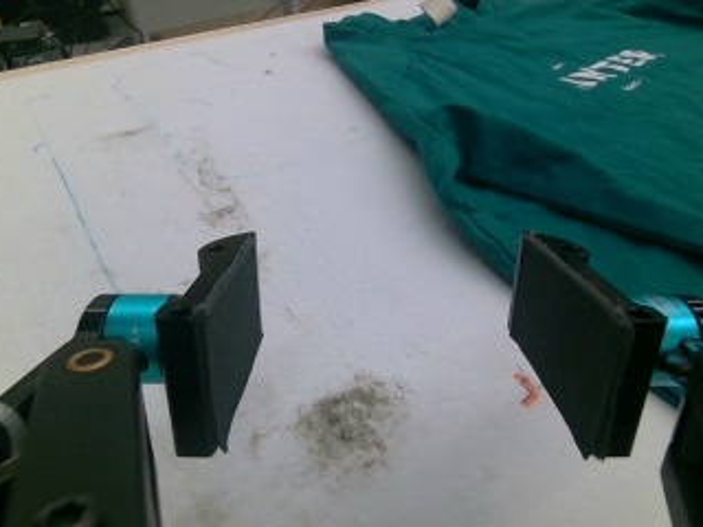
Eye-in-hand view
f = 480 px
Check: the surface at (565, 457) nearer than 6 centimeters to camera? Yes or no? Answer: No.
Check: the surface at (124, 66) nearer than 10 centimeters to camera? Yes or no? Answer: No.
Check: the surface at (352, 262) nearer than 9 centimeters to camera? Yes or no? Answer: No.
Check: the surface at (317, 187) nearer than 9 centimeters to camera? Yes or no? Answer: No.
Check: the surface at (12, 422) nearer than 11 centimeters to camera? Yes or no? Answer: Yes.
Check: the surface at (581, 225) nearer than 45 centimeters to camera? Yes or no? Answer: Yes.
